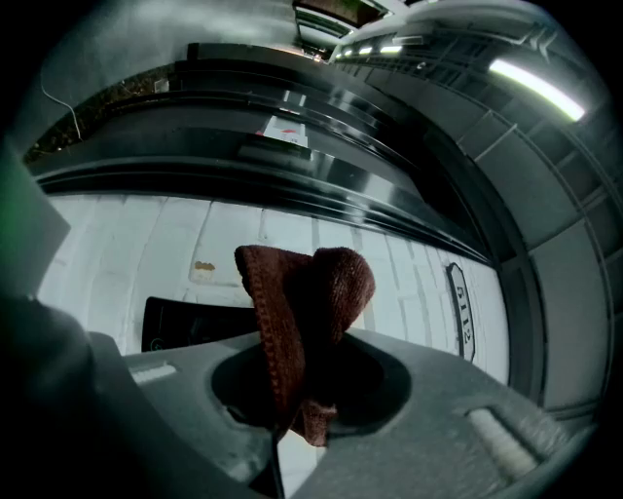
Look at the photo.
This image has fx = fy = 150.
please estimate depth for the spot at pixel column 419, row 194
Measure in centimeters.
~96.8 cm.
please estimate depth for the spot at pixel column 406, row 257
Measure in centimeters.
~23.6 cm.
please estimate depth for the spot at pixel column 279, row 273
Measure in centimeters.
~8.7 cm.
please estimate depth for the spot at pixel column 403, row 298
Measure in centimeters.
~19.6 cm.
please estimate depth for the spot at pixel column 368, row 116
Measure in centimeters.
~135.8 cm.
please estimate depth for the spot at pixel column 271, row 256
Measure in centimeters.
~8.8 cm.
